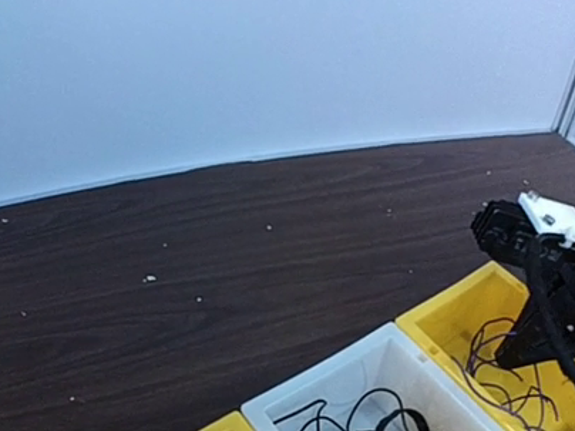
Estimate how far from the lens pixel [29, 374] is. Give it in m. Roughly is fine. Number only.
0.34
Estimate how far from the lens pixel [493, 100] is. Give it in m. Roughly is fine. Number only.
0.74
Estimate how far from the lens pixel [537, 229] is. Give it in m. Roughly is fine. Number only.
0.23
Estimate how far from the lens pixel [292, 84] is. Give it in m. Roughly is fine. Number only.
0.61
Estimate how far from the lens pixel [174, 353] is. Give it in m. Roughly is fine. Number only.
0.37
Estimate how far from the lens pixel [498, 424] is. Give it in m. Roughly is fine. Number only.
0.25
